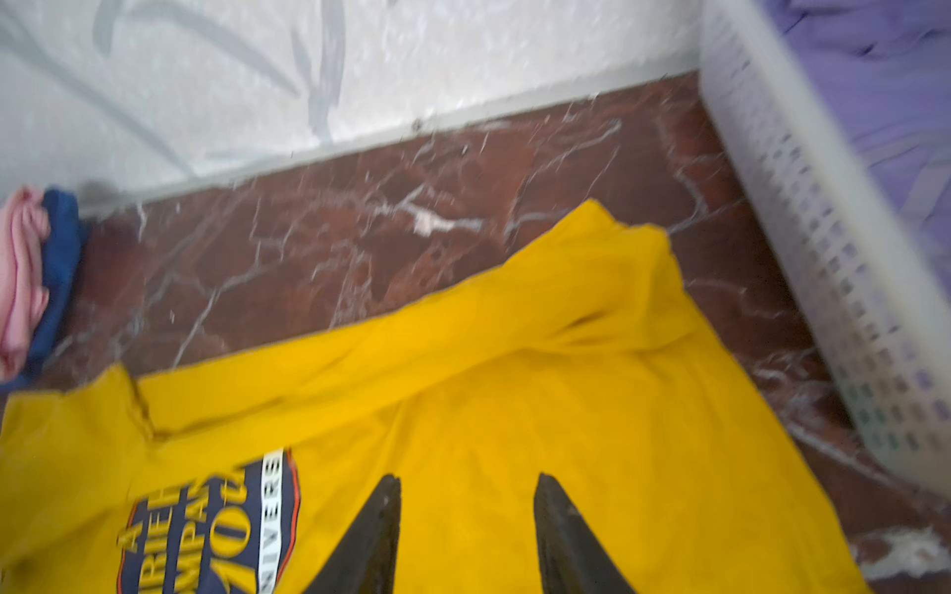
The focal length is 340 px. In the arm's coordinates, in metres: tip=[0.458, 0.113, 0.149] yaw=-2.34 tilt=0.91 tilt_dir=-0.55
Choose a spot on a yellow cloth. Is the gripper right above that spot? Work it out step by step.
Yellow cloth: pixel (559, 368)
Where the gripper would land: (515, 471)
Gap right in the image: about 0.035 m
Gap up in the image: about 0.060 m
Image right, in the arm's axes = (cos(yaw), sin(yaw)) = (cos(-2.34), sin(-2.34)) = (-0.696, -0.718)
Image up, in the arm's axes = (-sin(yaw), cos(yaw)) = (0.718, -0.696)
Move = gap right * image right + gap up * image up = 0.035 * (-0.696, -0.718) + 0.060 * (0.718, -0.696) = (0.019, -0.067) m
Goal = tip + move = (0.458, 0.113) + (0.019, -0.067) = (0.477, 0.046) m
Distance to move = sqrt(0.019^2 + (-0.067)^2) = 0.070 m
Lined up (within 0.02 m)? 0.070 >= 0.02, so no
